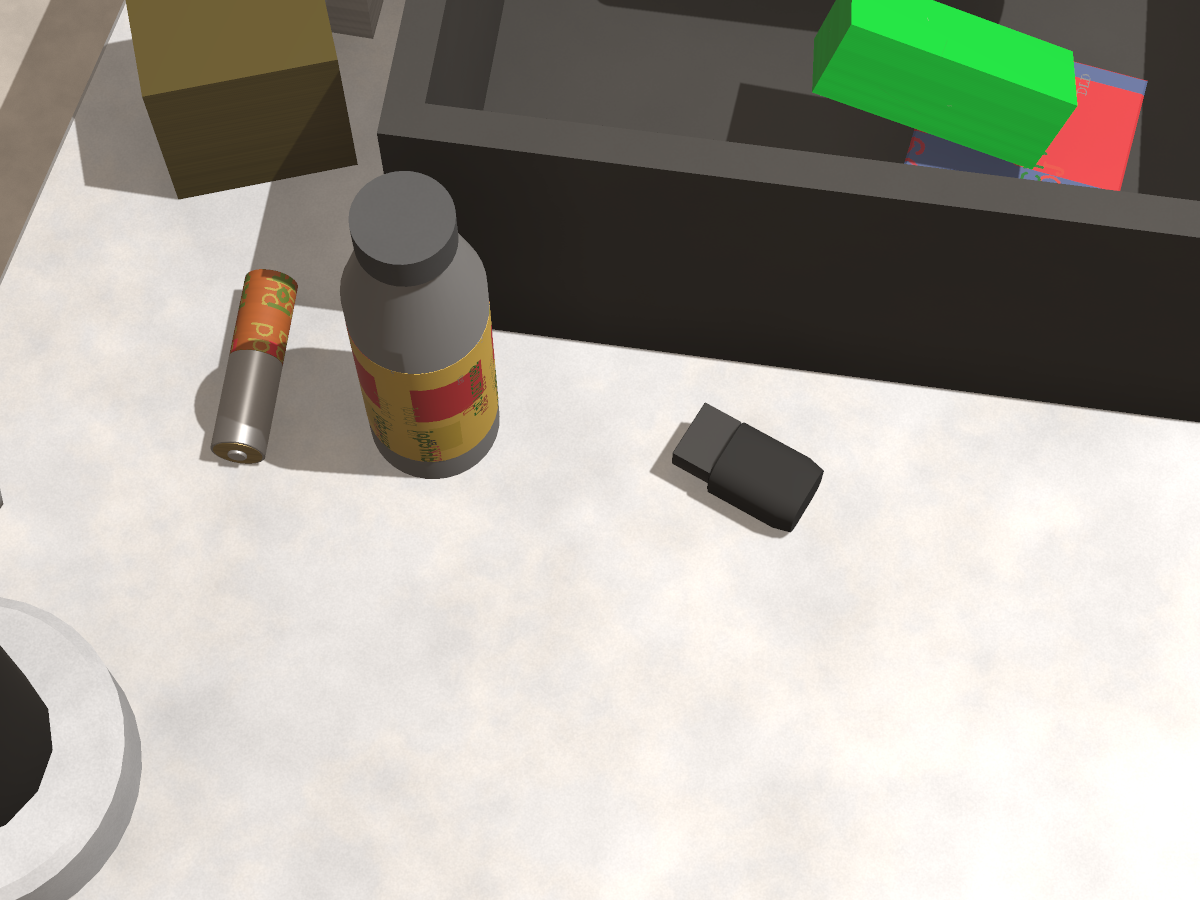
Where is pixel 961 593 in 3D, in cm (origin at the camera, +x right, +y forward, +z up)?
(11.9, 68.8, -4.7)

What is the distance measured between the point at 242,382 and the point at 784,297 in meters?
0.181

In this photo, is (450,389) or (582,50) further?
(582,50)

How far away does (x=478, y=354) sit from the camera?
639 mm

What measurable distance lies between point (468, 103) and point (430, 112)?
0.321 feet

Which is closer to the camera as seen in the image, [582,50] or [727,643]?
[727,643]

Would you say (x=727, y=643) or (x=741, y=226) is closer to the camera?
(x=741, y=226)

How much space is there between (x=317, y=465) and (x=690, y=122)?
0.184m

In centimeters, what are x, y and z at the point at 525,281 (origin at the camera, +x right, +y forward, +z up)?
(-2.4, 68.9, 5.5)

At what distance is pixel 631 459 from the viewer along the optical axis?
2.318 feet

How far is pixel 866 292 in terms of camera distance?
2.175ft

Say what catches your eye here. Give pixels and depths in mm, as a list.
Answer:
- plug [748, 468]: 683 mm
- battery [254, 367]: 699 mm

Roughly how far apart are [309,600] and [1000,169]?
0.903 ft

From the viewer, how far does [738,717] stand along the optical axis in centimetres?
67.1

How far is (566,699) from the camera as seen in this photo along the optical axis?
26.50 inches

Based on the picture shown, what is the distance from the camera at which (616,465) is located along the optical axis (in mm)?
706

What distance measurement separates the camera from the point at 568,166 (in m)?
0.619

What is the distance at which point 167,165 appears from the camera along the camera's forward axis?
724mm
